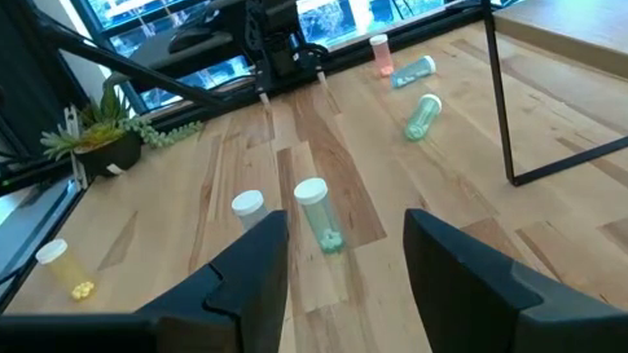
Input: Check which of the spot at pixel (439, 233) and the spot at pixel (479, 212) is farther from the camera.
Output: the spot at pixel (479, 212)
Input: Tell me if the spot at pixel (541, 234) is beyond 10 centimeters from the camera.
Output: yes
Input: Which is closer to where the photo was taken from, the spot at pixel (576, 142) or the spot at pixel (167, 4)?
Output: the spot at pixel (576, 142)
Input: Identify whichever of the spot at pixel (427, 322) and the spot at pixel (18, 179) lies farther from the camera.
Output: the spot at pixel (18, 179)
